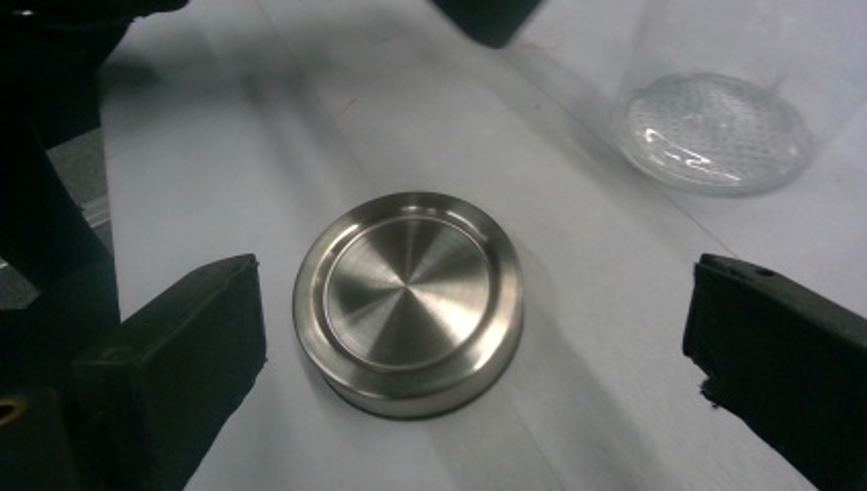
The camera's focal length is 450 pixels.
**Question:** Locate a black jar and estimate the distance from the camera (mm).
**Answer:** Can't see any black jar.

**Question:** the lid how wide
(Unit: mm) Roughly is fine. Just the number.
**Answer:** 69

